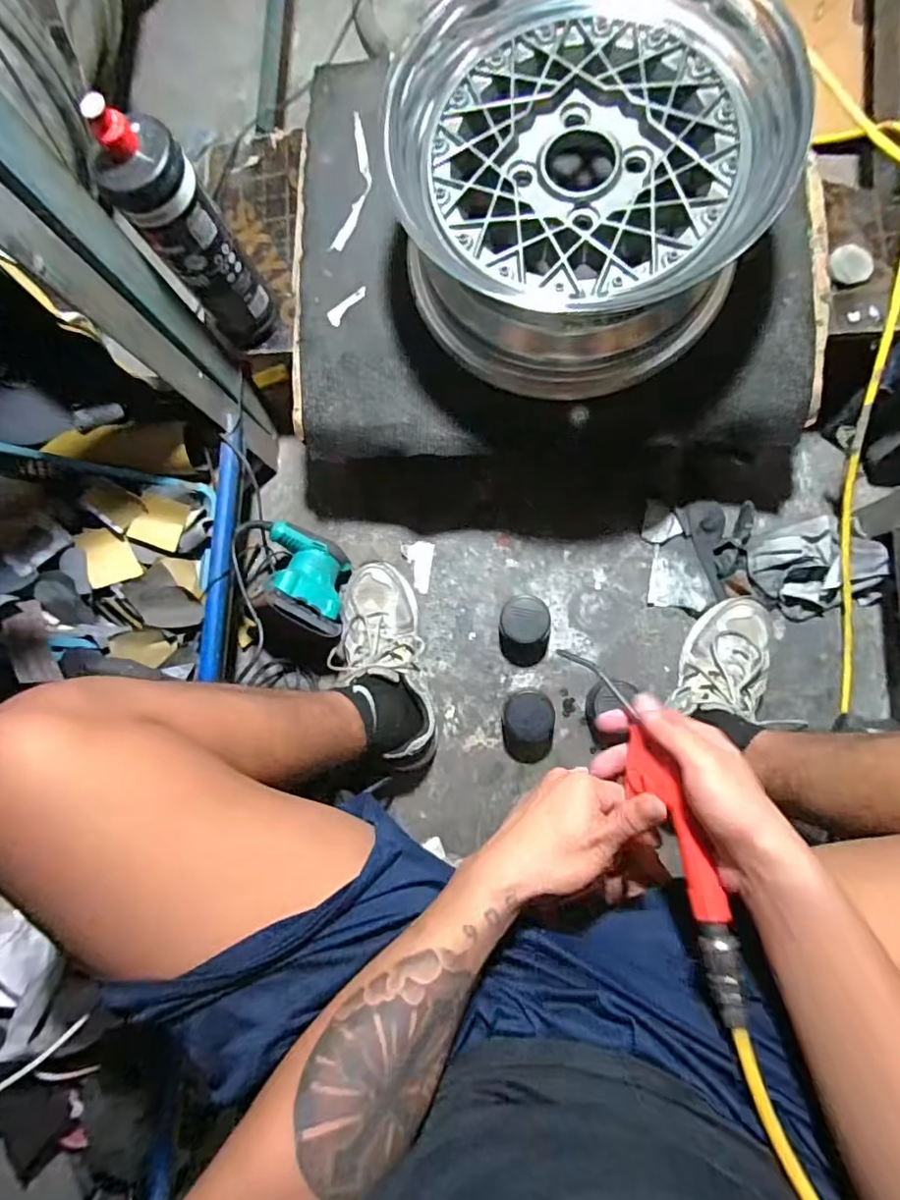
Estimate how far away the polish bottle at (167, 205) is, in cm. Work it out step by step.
Endpoints: (85, 94), (262, 342)
Real span ~ 32.3 cm
Span in the image = sqrt((262 - 85)**2 + (342 - 94)**2) = 305 px
Focal length ~ 560 px
Depth = focal length * real span / span in the image = 560 * 32.3 / 305 = 59.3 cm
